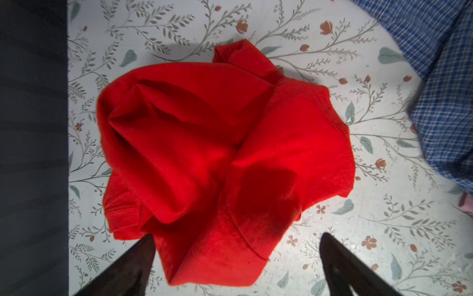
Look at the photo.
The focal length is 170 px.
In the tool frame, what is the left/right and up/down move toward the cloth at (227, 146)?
Left by 0.8 centimeters / up by 0.7 centimeters
